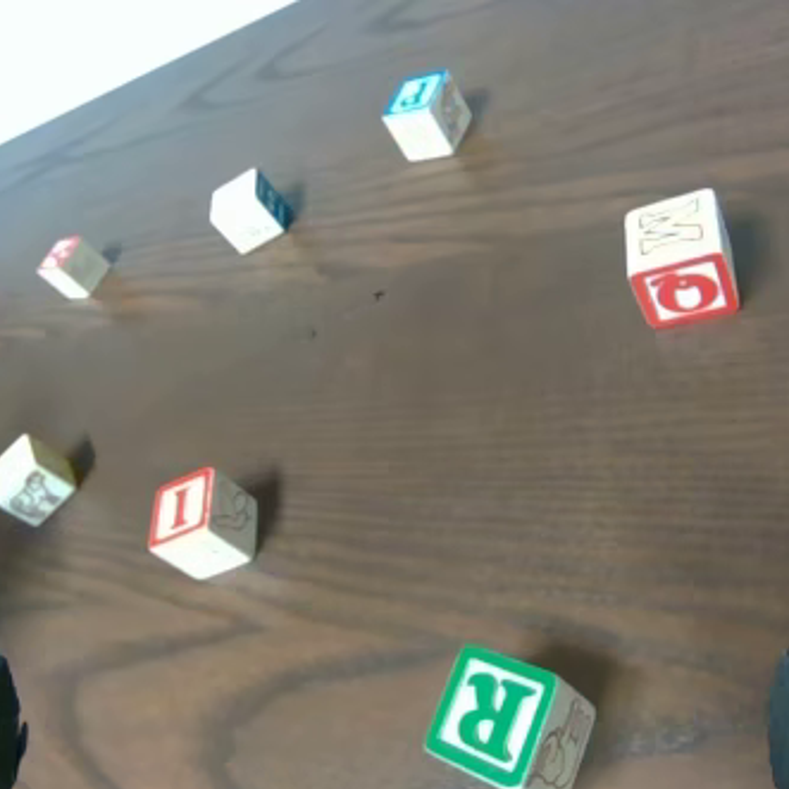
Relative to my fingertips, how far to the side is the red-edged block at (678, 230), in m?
0.096 m right
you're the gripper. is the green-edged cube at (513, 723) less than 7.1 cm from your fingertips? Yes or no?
no
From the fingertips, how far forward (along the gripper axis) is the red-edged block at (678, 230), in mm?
about 184 mm
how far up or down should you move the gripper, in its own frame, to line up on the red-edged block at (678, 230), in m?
0.025 m up
